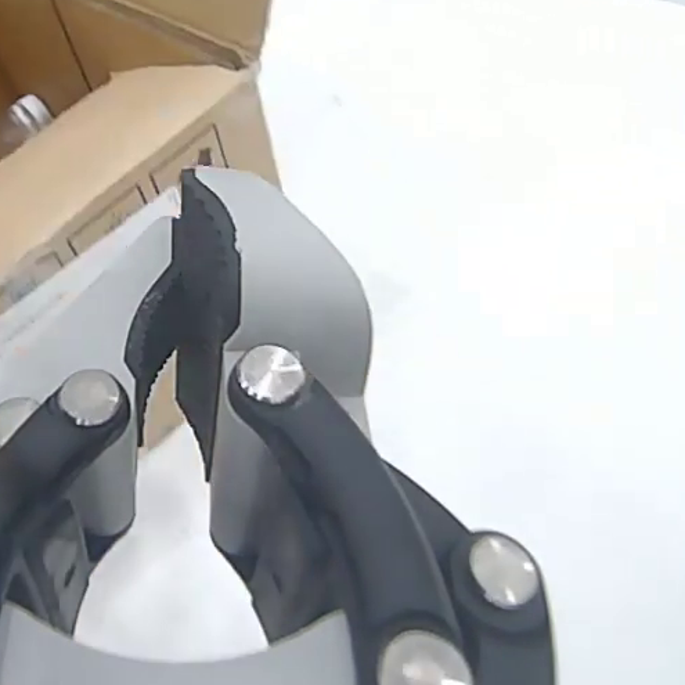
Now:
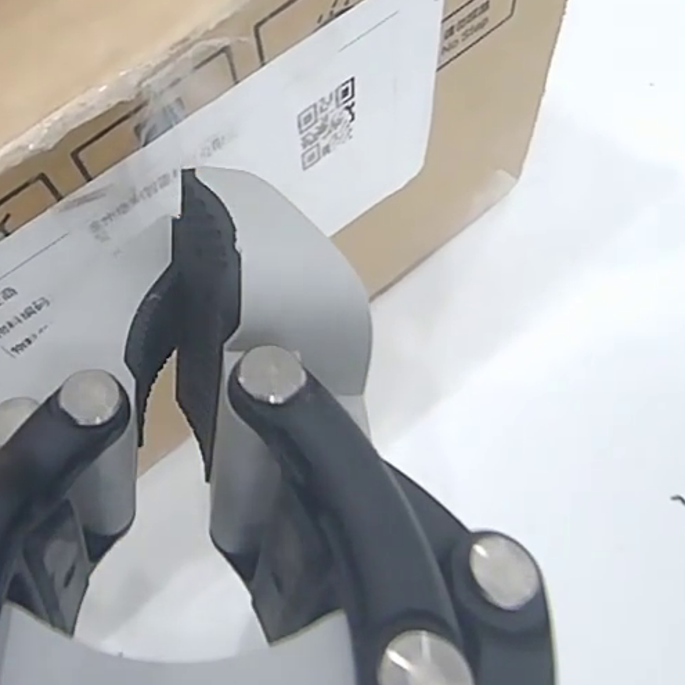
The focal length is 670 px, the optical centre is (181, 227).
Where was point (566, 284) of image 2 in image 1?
hidden
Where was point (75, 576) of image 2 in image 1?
on the gripper
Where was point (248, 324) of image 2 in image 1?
moved
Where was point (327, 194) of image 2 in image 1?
hidden
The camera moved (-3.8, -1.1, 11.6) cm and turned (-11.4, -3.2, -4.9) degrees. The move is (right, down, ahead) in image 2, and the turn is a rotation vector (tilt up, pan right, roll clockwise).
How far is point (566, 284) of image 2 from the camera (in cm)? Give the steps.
Same point in image 1: hidden, so can't triangulate
Estimated depth ≈ 22.8 cm
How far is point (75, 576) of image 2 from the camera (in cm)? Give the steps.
Same point in image 1: it moves with the camera, so can't triangulate
Estimated depth ≈ 8.3 cm
